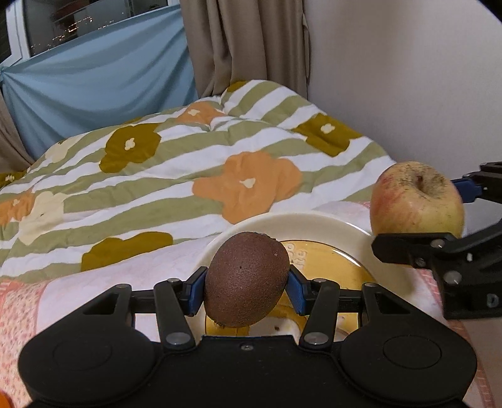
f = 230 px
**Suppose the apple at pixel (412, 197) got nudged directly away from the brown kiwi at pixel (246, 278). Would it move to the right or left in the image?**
right

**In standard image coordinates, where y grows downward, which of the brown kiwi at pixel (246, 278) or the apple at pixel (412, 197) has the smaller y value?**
the apple

